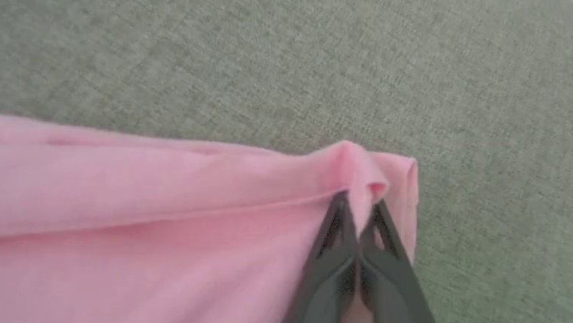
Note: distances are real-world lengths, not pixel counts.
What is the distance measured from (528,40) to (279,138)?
107 millimetres

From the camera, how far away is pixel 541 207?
0.357 ft

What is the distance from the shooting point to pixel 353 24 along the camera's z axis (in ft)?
0.394

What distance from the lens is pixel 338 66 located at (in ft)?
0.378

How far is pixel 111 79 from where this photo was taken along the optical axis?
0.358 ft

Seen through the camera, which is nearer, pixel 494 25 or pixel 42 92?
pixel 42 92

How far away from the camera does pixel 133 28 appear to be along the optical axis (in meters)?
0.113

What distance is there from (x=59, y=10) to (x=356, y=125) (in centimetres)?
9.0

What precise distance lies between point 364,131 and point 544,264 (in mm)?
71

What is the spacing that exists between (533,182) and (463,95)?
3.8 centimetres

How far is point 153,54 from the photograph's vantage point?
0.366 feet

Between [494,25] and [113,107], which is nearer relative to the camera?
[113,107]

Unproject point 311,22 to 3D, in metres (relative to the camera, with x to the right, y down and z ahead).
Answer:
(0.008, -0.045, 0.119)

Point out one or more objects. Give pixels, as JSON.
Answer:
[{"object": "garment", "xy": [70, 274]}]

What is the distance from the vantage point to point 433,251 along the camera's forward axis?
0.102 m

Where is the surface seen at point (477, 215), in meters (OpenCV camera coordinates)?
(0.059, 0.017, 0.106)

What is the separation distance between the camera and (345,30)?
0.390ft
